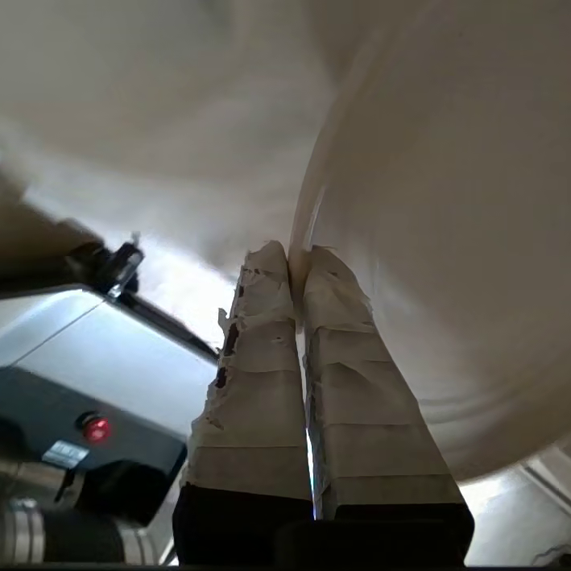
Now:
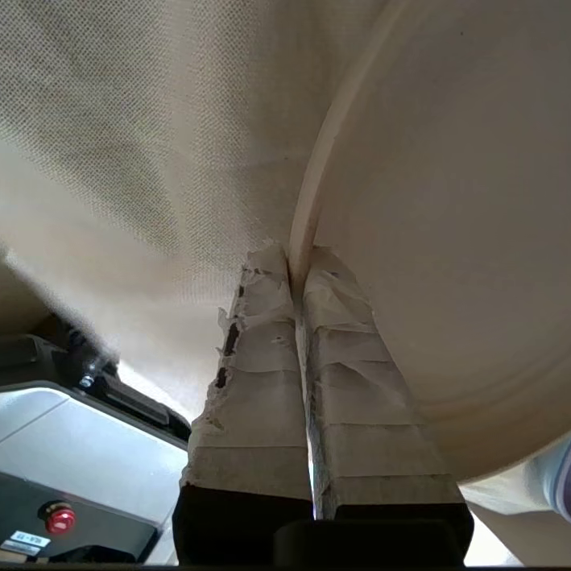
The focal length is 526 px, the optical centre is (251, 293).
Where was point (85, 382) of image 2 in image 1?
[114, 292]
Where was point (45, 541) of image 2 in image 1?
[82, 454]
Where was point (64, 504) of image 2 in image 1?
[99, 415]
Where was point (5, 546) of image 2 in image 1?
[45, 458]
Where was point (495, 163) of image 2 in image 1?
out of view
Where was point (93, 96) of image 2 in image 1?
out of view
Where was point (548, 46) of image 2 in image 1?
out of view
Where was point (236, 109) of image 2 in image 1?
out of view
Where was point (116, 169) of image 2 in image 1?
out of view
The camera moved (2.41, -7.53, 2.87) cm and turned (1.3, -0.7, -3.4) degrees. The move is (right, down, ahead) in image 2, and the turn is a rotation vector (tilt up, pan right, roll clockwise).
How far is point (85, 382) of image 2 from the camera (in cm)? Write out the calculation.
Same point in image 1: (114, 292)
Lens distortion: small
With the camera's turn undone = (114, 292) rotated by (-1.3, 0.7, 3.4) degrees = (121, 296)
Parallax in y = 296 - 382 = -86 px
Pixels from centre = 296 - 293 = 3 px
Depth = (focal length * move down - pixels from centre * move ahead) / parallax = (526 * (-7.53) - 3 * 2.87) / (-86) = (-3960.78 - 8.61) / (-86) = -3969.39 / (-86) = 46.2 cm
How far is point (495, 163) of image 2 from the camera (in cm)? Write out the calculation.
Same point in image 1: out of view, so can't triangulate
Depth ~ 17.1 cm
